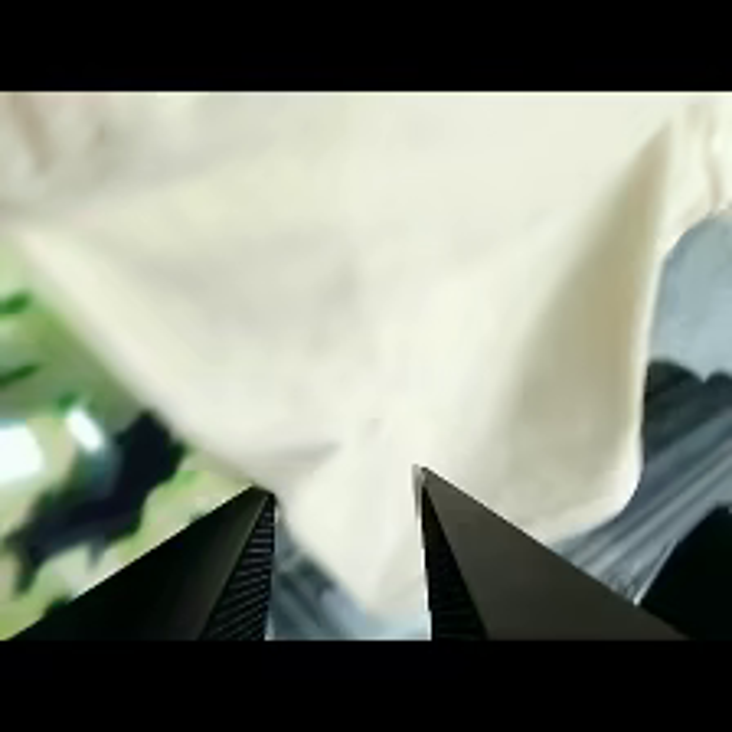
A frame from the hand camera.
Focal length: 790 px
Prompt: Estimate the distance between the camera and the spot at (x=655, y=547).
Options: 572 mm | 2588 mm | 1565 mm | 947 mm
Response: 572 mm

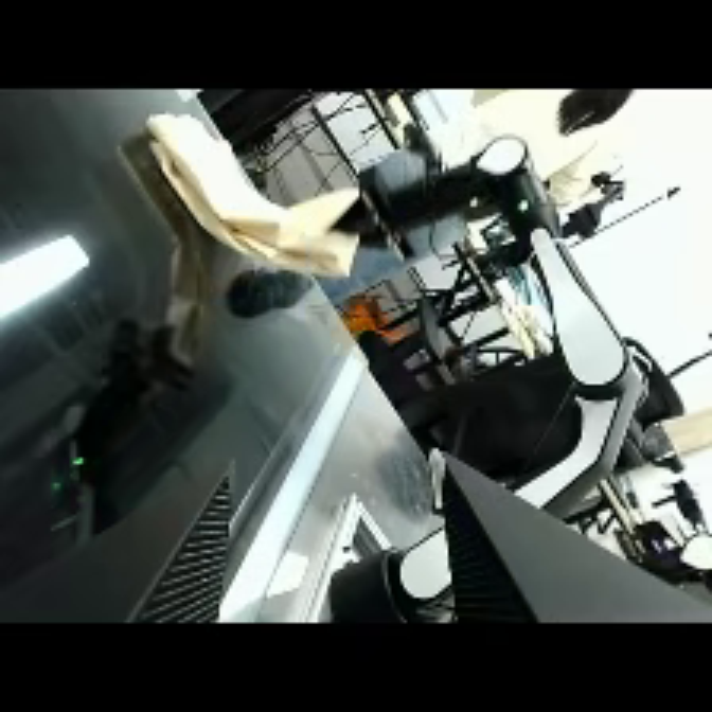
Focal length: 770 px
Prompt: Estimate the distance between the camera and the spot at (x=217, y=208).
Options: 2092 mm | 968 mm
Response: 968 mm

